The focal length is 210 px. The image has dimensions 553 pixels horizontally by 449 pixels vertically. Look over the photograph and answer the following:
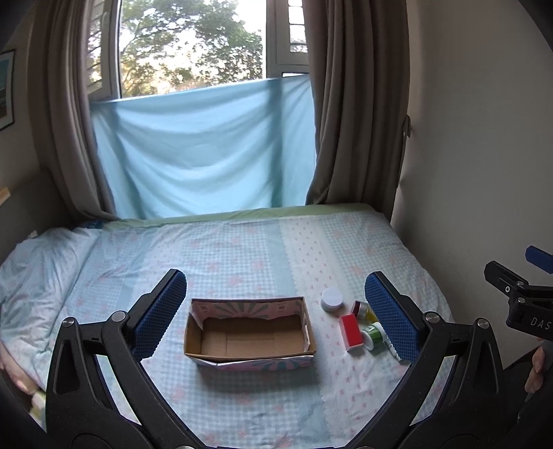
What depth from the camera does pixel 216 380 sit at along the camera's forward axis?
40.4 cm

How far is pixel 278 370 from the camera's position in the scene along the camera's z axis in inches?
17.24

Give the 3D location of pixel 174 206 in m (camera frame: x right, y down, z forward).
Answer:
(-0.613, -0.036, 1.170)

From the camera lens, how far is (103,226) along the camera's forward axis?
2.922 feet

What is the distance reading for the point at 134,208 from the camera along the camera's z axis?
116.3 cm

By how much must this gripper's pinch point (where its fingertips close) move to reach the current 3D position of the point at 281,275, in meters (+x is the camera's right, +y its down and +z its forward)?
(0.014, 0.183, 0.580)

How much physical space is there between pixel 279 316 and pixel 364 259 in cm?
39.0

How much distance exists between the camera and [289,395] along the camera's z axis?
1.231 ft

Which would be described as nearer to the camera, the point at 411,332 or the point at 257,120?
the point at 411,332

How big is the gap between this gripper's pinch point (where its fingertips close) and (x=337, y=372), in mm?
503

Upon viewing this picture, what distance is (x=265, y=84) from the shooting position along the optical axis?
911mm

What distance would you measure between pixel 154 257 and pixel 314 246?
2.149ft

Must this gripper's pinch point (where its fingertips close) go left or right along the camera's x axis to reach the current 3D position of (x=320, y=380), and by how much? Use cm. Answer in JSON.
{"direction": "right", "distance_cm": 11.0}

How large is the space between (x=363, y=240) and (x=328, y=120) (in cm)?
52.5

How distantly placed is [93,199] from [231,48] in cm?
106.8

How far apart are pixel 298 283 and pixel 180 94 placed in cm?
100.8

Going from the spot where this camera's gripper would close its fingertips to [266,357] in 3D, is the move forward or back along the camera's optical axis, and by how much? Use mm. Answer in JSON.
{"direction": "forward", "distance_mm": 264}

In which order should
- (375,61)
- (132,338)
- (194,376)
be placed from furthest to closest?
(375,61) > (194,376) > (132,338)

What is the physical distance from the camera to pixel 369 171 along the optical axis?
1026 millimetres

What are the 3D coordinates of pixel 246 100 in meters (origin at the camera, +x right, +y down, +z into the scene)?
(-0.152, -0.548, 0.941)

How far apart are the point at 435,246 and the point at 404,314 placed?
3.146 ft

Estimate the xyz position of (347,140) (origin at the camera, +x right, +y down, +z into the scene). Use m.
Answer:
(0.311, -0.321, 0.877)

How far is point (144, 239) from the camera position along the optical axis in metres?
0.840

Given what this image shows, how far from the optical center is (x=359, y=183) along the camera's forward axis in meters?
1.048

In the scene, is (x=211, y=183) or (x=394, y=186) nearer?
(x=394, y=186)

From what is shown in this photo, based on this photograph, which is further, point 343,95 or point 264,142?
point 264,142

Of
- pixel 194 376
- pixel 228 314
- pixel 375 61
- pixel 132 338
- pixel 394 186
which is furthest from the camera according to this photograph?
pixel 394 186
